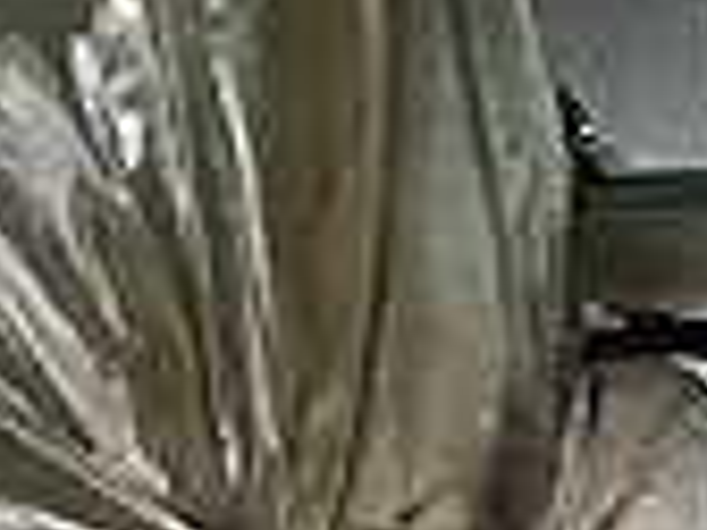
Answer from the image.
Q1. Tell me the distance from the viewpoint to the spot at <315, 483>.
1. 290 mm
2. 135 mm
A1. 2.

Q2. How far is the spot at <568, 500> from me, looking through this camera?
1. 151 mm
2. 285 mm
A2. 1.

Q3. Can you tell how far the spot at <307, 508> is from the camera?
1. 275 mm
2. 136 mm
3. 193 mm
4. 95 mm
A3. 2.

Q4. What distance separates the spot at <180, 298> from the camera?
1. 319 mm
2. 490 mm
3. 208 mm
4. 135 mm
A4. 4.

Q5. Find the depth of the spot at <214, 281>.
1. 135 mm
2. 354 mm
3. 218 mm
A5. 1.

